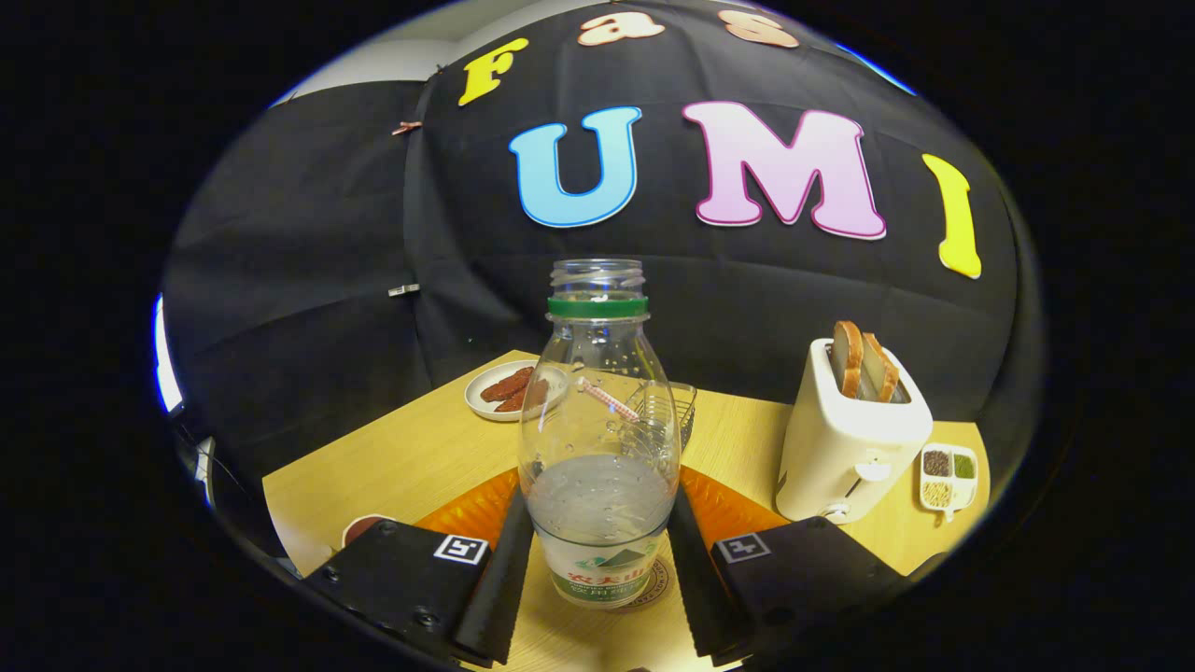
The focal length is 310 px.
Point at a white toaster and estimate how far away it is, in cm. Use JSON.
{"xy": [852, 437], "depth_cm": 16.8}
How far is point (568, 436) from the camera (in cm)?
9.3
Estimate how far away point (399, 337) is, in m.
0.891
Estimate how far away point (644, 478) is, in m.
0.094
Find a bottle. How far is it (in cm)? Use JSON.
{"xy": [599, 437], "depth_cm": 9.2}
